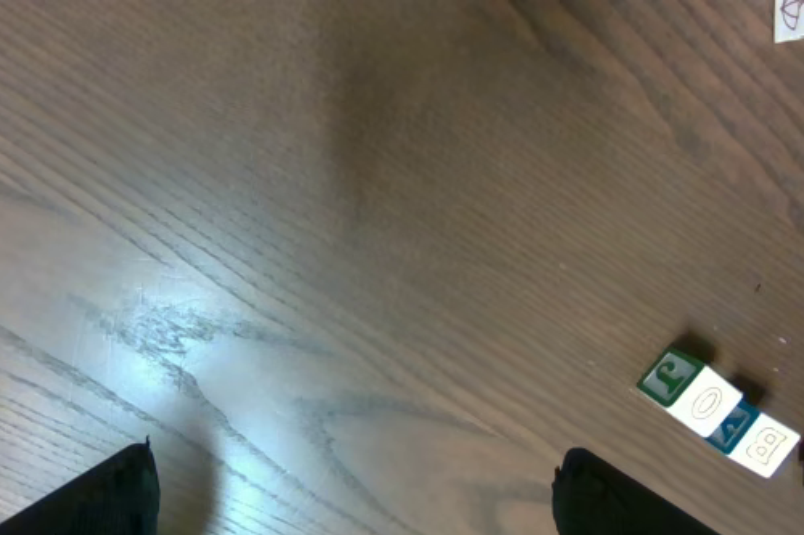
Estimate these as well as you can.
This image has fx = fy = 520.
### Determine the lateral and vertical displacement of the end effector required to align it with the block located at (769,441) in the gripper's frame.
Right 220 mm, then down 122 mm.

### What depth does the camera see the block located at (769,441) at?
~276 mm.

